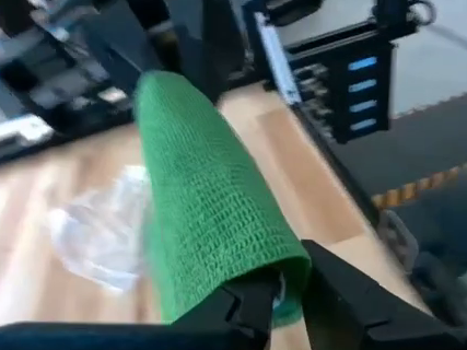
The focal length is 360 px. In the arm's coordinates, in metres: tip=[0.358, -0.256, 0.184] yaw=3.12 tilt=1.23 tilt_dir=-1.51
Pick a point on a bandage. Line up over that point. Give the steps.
Bandage: at (205, 205)
Going straight down, the gripper lands at: (283, 258)
Error right in the picture ≈ -0.018 m
Error up in the picture ≈ 0.003 m
Picture right, in the arm's axes = (cos(yaw), sin(yaw)) = (cos(3.12), sin(3.12)) = (-1.000, 0.022)
Picture up, in the arm's axes = (-sin(yaw), cos(yaw)) = (-0.022, -1.000)
Move = error right * picture right + error up * picture up = -0.018 * (-1.000, 0.022) + 0.003 * (-0.022, -1.000) = (0.018, -0.003) m
New position = tip + move = (0.358, -0.256) + (0.018, -0.003) = (0.376, -0.259) m
Distance to move = sqrt(0.018^2 + (-0.003)^2) = 0.018 m
Lined up before the move (within 0.02 m)? 0.018 < 0.02, so yes
